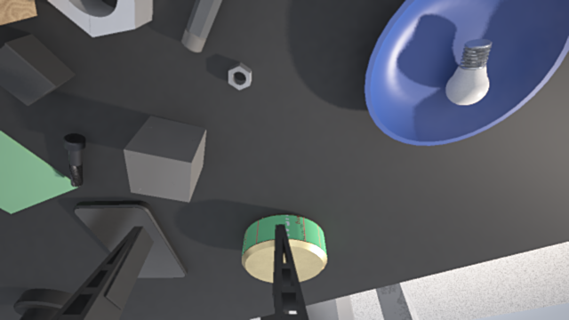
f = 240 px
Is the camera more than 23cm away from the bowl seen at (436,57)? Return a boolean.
false
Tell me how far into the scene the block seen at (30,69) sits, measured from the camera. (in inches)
roughly 5.1in
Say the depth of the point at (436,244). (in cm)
roughly 28.1cm
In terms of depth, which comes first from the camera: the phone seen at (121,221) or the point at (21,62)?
the point at (21,62)
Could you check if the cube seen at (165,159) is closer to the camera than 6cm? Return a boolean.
false
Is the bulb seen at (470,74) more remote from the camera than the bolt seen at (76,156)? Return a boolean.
false
